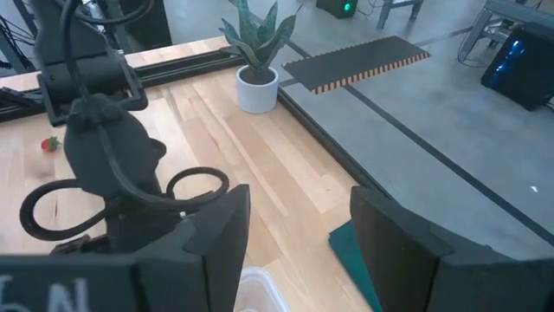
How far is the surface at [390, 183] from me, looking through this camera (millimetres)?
1687 millimetres.

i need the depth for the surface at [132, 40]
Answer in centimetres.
252.8 centimetres.

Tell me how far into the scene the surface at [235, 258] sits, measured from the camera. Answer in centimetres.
8.3 centimetres.

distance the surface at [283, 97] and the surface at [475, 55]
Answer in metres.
3.221 metres.

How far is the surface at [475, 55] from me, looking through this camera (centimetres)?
295.2 centimetres.

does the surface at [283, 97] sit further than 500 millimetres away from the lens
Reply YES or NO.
YES.

